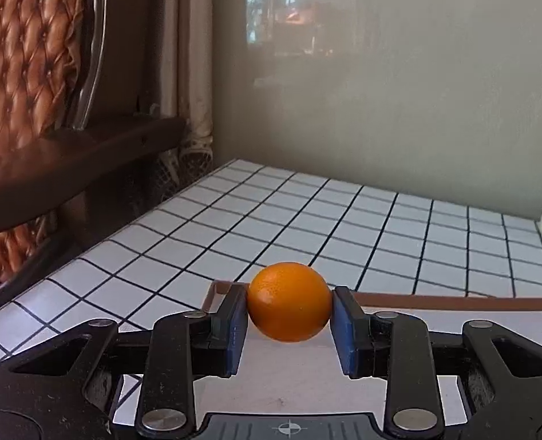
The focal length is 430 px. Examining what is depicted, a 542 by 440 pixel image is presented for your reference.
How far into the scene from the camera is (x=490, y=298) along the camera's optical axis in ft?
0.861

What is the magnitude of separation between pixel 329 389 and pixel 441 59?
1.431 feet

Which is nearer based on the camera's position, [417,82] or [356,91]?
[417,82]

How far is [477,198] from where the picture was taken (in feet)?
1.763

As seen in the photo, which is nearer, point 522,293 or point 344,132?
point 522,293

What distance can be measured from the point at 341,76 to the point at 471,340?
525 mm

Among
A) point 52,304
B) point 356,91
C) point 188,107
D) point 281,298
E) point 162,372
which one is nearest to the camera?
point 162,372

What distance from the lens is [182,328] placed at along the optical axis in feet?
0.312

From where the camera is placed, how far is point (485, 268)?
38.3 cm

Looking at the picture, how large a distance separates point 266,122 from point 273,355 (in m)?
0.426

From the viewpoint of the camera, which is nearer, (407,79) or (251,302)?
(251,302)

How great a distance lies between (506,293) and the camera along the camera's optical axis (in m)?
0.345

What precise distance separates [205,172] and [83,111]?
0.750 ft

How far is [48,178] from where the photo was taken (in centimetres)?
38.5

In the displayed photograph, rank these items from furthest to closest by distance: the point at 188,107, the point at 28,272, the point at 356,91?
the point at 188,107, the point at 356,91, the point at 28,272

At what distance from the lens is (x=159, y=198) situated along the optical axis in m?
0.634

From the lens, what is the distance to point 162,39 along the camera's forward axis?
571 millimetres

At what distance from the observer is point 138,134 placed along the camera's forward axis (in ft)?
1.646

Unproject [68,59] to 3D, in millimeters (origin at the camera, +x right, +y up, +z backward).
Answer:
(-264, 202, -482)

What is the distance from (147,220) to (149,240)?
45 millimetres

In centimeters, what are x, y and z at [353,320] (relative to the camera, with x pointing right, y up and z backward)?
(2.1, -2.7, -10.9)

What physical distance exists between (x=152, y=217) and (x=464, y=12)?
452mm

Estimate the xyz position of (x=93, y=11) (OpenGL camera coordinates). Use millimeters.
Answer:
(-231, 261, -467)
